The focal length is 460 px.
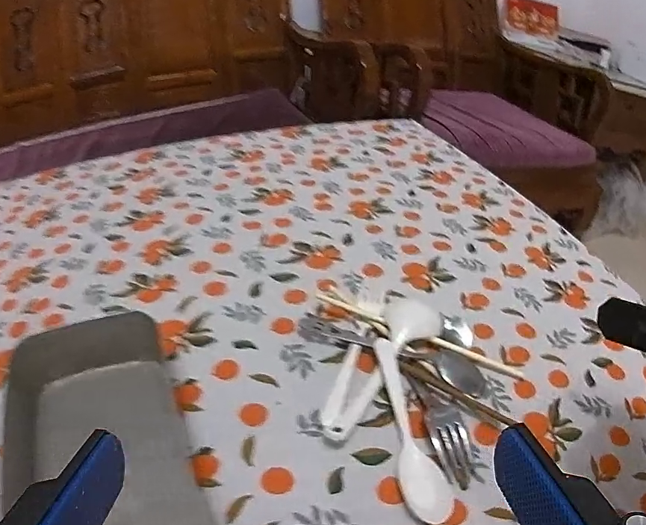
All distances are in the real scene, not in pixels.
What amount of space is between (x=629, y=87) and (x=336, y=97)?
109.5cm

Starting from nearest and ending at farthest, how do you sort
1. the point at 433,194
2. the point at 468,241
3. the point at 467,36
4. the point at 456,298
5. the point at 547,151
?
the point at 456,298
the point at 468,241
the point at 433,194
the point at 547,151
the point at 467,36

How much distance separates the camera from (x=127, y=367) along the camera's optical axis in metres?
0.341

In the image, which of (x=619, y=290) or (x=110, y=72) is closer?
(x=619, y=290)

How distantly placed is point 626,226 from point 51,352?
76.65 inches

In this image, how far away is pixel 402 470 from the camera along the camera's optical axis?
0.278 meters

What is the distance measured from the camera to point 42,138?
109.6 centimetres

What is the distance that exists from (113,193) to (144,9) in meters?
0.874

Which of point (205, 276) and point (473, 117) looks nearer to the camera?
point (205, 276)

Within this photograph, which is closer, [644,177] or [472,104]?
[472,104]

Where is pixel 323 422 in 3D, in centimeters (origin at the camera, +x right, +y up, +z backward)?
(0.1, -11.2, -30.9)

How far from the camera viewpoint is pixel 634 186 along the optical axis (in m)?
1.529

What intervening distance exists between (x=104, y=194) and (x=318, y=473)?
491 millimetres

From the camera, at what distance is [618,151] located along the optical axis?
55.56 inches

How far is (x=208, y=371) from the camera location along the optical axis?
349 millimetres

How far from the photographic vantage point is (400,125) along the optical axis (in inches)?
33.14

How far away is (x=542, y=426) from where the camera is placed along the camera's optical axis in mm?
314

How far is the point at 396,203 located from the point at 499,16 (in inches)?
55.19

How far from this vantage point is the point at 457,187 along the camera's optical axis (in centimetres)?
63.4

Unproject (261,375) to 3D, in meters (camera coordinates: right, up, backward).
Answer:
(-0.048, -0.088, -0.350)

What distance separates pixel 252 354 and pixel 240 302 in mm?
67

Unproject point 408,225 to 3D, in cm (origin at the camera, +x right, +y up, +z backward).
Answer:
(10.1, 4.4, -53.9)

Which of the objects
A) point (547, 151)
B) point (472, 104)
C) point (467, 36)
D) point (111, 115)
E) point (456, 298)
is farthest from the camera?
point (467, 36)
